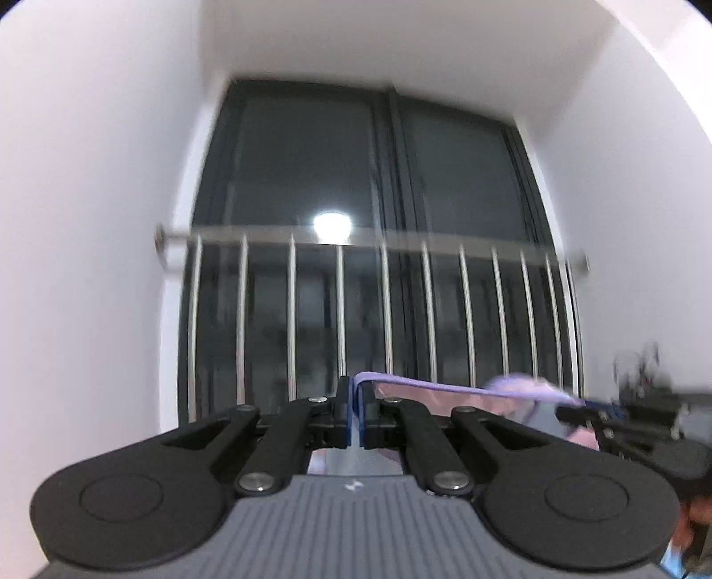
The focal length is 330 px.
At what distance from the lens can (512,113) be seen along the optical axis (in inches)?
46.32

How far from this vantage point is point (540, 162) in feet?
3.88

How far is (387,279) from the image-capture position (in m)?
0.94

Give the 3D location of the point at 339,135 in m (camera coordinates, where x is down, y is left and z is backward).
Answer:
(-0.560, 0.053, -1.015)

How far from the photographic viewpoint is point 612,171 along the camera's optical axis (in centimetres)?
84.5

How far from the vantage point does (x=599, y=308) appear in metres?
0.91

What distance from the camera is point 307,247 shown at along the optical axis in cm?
91.3

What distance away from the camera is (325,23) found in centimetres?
84.6

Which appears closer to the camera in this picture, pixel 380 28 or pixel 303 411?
pixel 303 411

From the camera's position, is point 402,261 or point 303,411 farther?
point 402,261

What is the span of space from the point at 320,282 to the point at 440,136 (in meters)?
0.72

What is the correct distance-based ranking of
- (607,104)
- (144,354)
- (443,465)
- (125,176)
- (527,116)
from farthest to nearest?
1. (527,116)
2. (607,104)
3. (144,354)
4. (125,176)
5. (443,465)

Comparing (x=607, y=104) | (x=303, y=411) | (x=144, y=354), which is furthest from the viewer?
(x=607, y=104)

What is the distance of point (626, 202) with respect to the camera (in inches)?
31.42

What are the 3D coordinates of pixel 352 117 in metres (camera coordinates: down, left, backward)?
(-0.649, 0.009, -1.039)

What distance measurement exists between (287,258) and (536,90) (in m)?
1.22

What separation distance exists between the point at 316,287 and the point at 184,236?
41.1 centimetres

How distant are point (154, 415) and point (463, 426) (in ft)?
2.76

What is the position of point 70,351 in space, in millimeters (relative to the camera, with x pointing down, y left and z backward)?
(75, 450, -380)

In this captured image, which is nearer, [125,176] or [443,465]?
[443,465]

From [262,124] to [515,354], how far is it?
3.590 feet

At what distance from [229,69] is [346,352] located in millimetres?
1119

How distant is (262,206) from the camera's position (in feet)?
3.00
